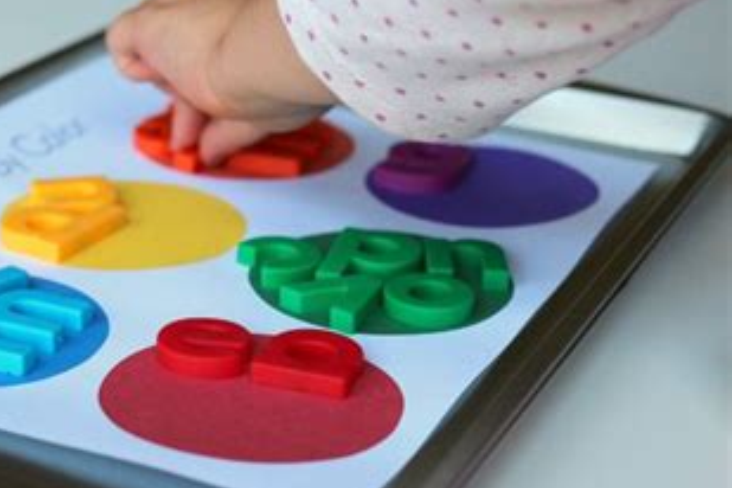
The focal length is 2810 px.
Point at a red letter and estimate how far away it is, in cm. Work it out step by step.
Position in the image: (309, 363)
Endpoints: (254, 361), (363, 363)
Size in pixels = √((363 - 254)² + (363 - 361)²) = 109 px
Actual size ≈ 2.9 cm
Distance from the camera = focal length · actual size / size in pixels = 2810 · 2.9 / 109 = 74.8 cm
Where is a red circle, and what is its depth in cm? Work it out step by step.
Position in the image: (247, 413)
Endpoints: (100, 401), (396, 425)
Size in pixels = √((396 - 100)² + (425 - 401)²) = 297 px
Actual size ≈ 7.6 cm
Distance from the camera = focal length · actual size / size in pixels = 2810 · 7.6 / 297 = 71.9 cm
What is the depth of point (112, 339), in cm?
76.1
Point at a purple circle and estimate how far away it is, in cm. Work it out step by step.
Position in the image: (501, 193)
Endpoints: (377, 197), (595, 185)
Size in pixels = √((595 - 377)² + (197 - 185)²) = 218 px
Actual size ≈ 6.8 cm
Distance from the camera = focal length · actual size / size in pixels = 2810 · 6.8 / 218 = 87.7 cm
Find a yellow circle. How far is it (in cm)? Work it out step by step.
Position in the image: (164, 228)
Endpoints: (10, 207), (240, 214)
Size in pixels = √((240 - 10)² + (214 - 207)²) = 230 px
Actual size ≈ 6.9 cm
Distance from the camera = focal length · actual size / size in pixels = 2810 · 6.9 / 230 = 84.3 cm
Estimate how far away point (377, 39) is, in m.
0.77
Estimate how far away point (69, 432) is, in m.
0.71
